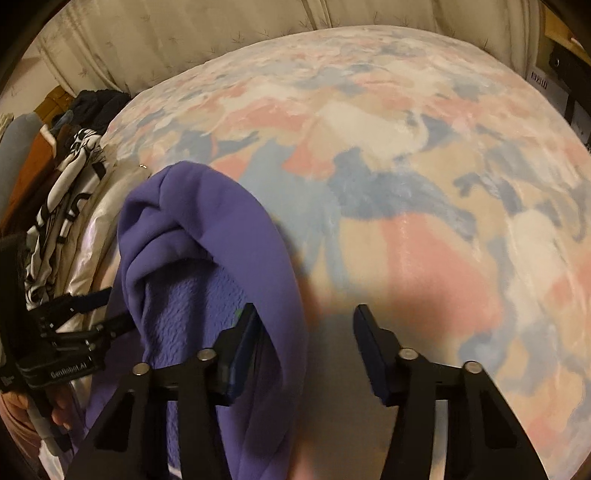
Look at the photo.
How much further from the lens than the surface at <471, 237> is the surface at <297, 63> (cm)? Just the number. 26.0
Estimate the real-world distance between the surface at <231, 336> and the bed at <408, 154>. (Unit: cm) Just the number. 24.4
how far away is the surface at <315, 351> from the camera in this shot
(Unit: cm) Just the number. 15.1
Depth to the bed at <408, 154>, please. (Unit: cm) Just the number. 22.5
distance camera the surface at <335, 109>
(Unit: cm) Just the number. 29.1
